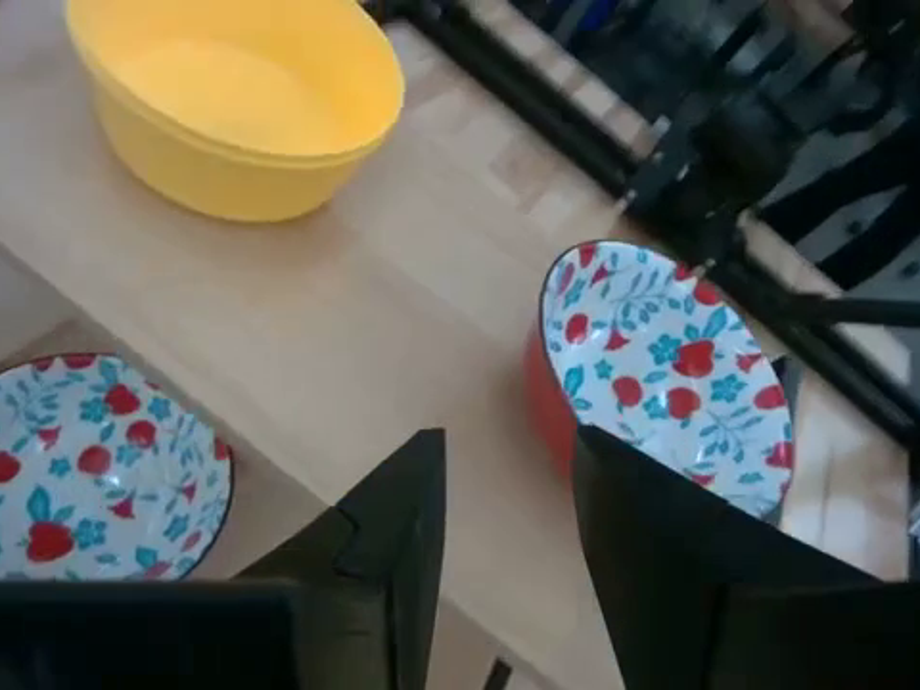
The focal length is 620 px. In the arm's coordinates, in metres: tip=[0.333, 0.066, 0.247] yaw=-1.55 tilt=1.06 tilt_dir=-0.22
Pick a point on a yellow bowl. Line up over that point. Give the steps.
Yellow bowl: at (248, 87)
Where the gripper would land: (347, 616)
Gap right in the picture: about -0.076 m
Gap up in the picture: about 0.195 m
Picture right, in the arm's axes = (cos(yaw), sin(yaw)) = (cos(-1.55), sin(-1.55)) = (0.021, -1.000)
Picture up, in the arm's axes = (-sin(yaw), cos(yaw)) = (1.000, 0.021)
Move = gap right * picture right + gap up * picture up = -0.076 * (0.021, -1.000) + 0.195 * (1.000, 0.021) = (0.193, 0.080) m
Target = tip + move = (0.333, 0.066) + (0.193, 0.080) = (0.526, 0.146) m
Distance to move = sqrt(0.193^2 + 0.080^2) = 0.209 m
Already lined up (within 0.02 m)? 0.209 >= 0.02, so no
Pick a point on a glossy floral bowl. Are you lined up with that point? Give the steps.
Glossy floral bowl: at (68, 482)
Where the gripper would land: (347, 616)
Gap right in the picture: about -0.112 m
Gap up in the picture: about 0.080 m
Picture right, in the arm's axes = (cos(yaw), sin(yaw)) = (cos(-1.55), sin(-1.55)) = (0.021, -1.000)
Picture up, in the arm's axes = (-sin(yaw), cos(yaw)) = (1.000, 0.021)
Move = gap right * picture right + gap up * picture up = -0.112 * (0.021, -1.000) + 0.080 * (1.000, 0.021) = (0.078, 0.114) m
Target = tip + move = (0.333, 0.066) + (0.078, 0.114) = (0.411, 0.180) m
Distance to move = sqrt(0.078^2 + 0.114^2) = 0.138 m
Lined up (within 0.02 m)? 0.138 >= 0.02, so no
